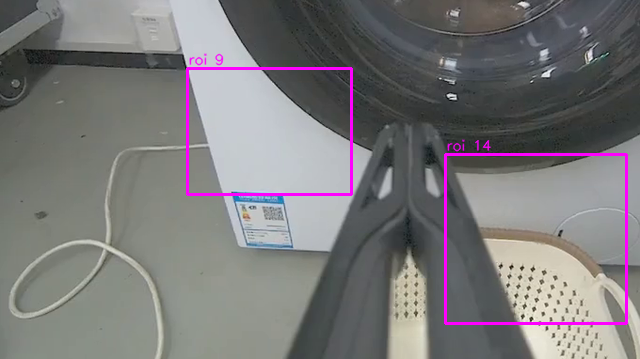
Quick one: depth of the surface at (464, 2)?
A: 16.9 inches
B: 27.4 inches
A
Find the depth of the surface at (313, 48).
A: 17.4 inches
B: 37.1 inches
A
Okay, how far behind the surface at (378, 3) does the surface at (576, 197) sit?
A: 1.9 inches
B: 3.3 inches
B
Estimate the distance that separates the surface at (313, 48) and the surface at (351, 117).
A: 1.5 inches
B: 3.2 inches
B
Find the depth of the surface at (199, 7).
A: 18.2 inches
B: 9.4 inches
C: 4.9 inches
A
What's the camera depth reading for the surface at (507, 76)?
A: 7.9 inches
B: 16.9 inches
B
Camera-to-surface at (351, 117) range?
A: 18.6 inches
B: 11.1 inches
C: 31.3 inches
A
